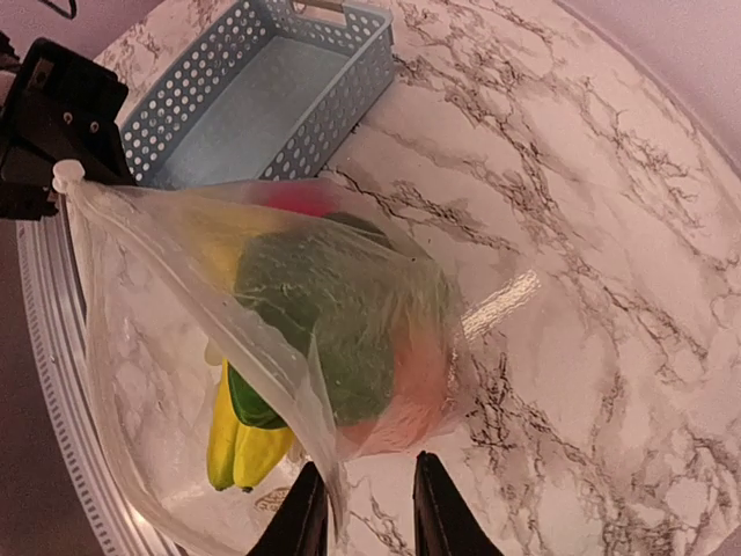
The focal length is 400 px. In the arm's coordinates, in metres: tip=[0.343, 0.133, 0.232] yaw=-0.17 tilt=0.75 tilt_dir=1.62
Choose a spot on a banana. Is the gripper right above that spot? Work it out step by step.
Banana: at (222, 439)
Going straight down, the gripper lands at: (420, 413)
Error right in the image ≈ -0.087 m
Error up in the image ≈ -0.005 m
Image right, in the arm's axes = (cos(yaw), sin(yaw)) = (cos(-0.17), sin(-0.17)) = (0.986, -0.169)
Image up, in the arm's axes = (-sin(yaw), cos(yaw)) = (0.169, 0.986)
Move = error right × image right + error up × image up = -0.087 × (0.986, -0.169) + (-0.005) × (0.169, 0.986) = (-0.087, 0.010) m
New position = tip + move = (0.343, 0.133) + (-0.087, 0.010) = (0.256, 0.143) m
Length of the move = √((-0.087)² + 0.010²) = 0.088 m
Lined up (within 0.02 m)? 0.088 ≥ 0.02, so no
